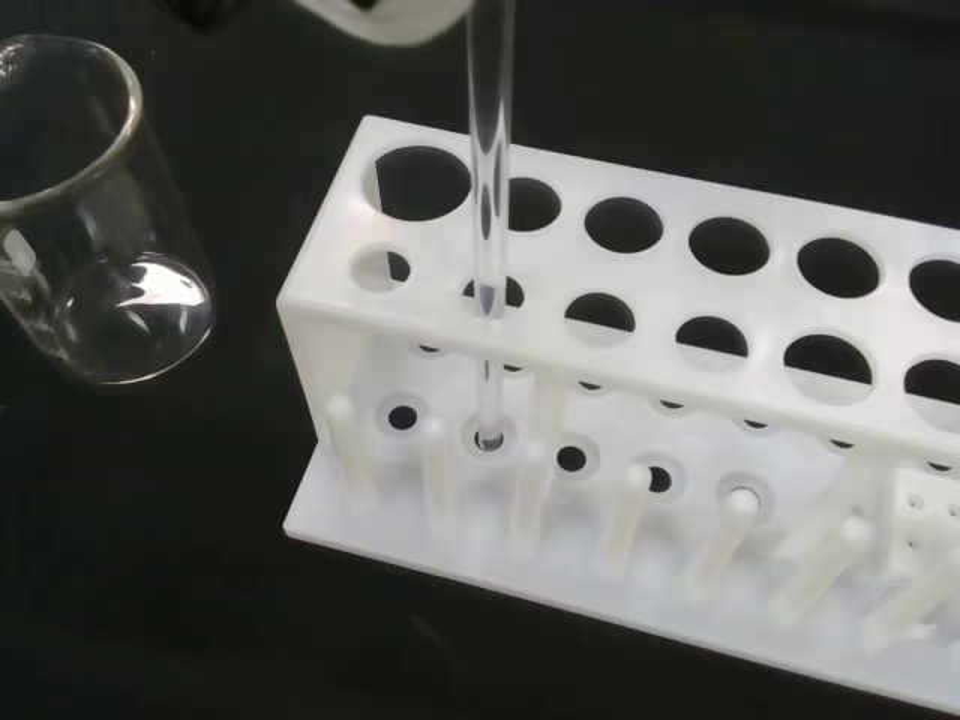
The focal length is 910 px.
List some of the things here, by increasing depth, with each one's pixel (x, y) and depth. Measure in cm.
1. clear glass beaker: [102, 263], 27.7 cm
2. white test tube rack: [723, 419], 31.1 cm

